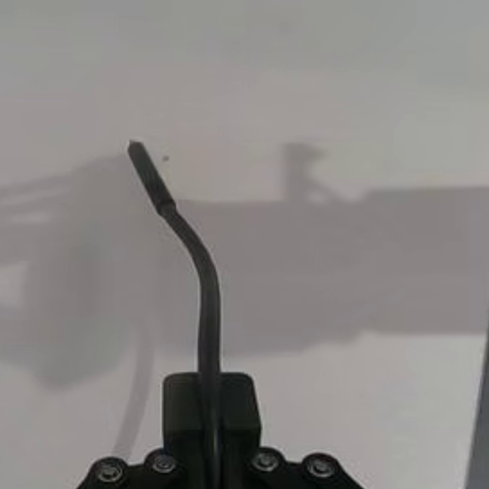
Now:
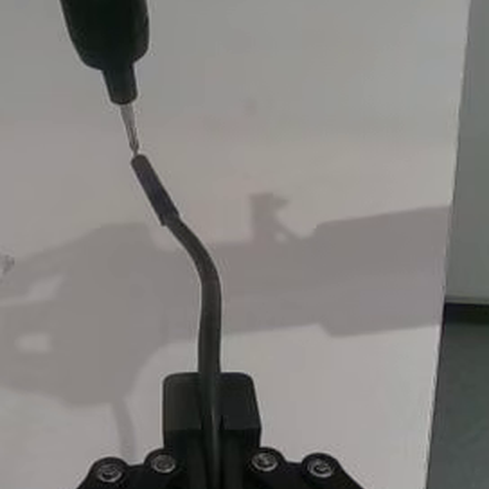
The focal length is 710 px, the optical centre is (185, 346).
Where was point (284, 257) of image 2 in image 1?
[315, 223]
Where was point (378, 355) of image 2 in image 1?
[419, 356]
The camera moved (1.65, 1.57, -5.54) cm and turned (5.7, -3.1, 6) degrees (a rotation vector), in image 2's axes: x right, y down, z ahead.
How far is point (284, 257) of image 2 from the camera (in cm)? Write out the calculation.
Same point in image 1: (315, 223)
Lens distortion: small
With the camera's turn undone = (315, 223) rotated by (-5.7, 3.1, -6) degrees = (343, 279)
Shift in x = 343 - 284 = 59 px
Pixels from centre = 343 - 185 = 158 px
Depth = (focal length * move right - pixels from centre * move ahead) / shift = (710 * 1.65 - 158 * (-5.54)) / 59 = (1171.5 - (-875.32)) / 59 = 2046.82 / 59 = 34.7 cm
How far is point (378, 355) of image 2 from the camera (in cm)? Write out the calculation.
Same point in image 1: (419, 356)
Lens distortion: small
With the camera's turn undone = (419, 356) rotated by (-5.7, 3.1, -6) degrees = (467, 401)
Shift in x = 467 - 378 = 89 px
Pixels from centre = 467 - 185 = 282 px
Depth = (focal length * move right - pixels from centre * move ahead) / shift = (710 * 1.65 - 282 * (-5.54)) / 89 = (1171.5 - (-1562.28)) / 89 = 2733.78 / 89 = 30.7 cm
